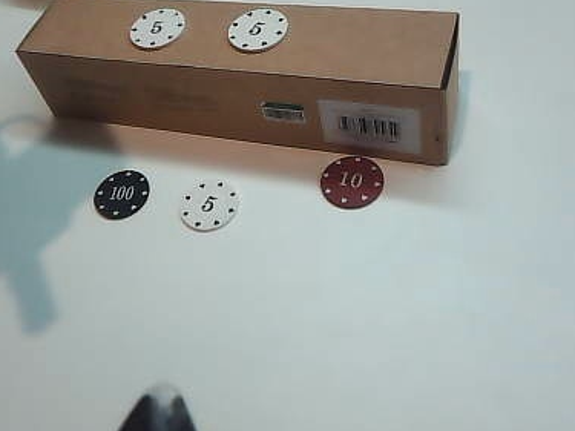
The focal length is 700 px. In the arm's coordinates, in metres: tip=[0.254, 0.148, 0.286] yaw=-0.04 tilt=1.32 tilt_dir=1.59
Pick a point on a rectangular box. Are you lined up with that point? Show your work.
Rectangular box: at (241, 74)
Going straight down, the gripper lands: below the image
Offset right in the image ≈ -0.031 m
Offset up in the image ≈ 0.277 m
Image right, in the arm's axes = (cos(yaw), sin(yaw)) = (cos(-0.04), sin(-0.04)) = (0.999, -0.040)
Image up, in the arm's axes = (-sin(yaw), cos(yaw)) = (0.040, 0.999)
Move = offset right × image right + offset up × image up = -0.031 × (0.999, -0.040) + 0.277 × (0.040, 0.999) = (-0.020, 0.278) m
New position = tip + move = (0.254, 0.148) + (-0.020, 0.278) = (0.234, 0.426) m
Length of the move = √((-0.020)² + 0.278²) = 0.279 m
Lined up (within 0.02 m)? 0.279 ≥ 0.02, so no
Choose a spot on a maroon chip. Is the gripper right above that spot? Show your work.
Maroon chip: at (351, 183)
Going straight down, the gripper lands: below the image
Offset right in the image ≈ 0.024 m
Offset up in the image ≈ 0.233 m
Image right, in the arm's axes = (cos(yaw), sin(yaw)) = (cos(-0.04), sin(-0.04)) = (0.999, -0.040)
Image up, in the arm's axes = (-sin(yaw), cos(yaw)) = (0.040, 0.999)
Move = offset right × image right + offset up × image up = 0.024 × (0.999, -0.040) + 0.233 × (0.040, 0.999) = (0.033, 0.232) m
New position = tip + move = (0.254, 0.148) + (0.033, 0.232) = (0.287, 0.380) m
Length of the move = √(0.033² + 0.232²) = 0.234 m
Lined up (within 0.02 m)? 0.234 ≥ 0.02, so no
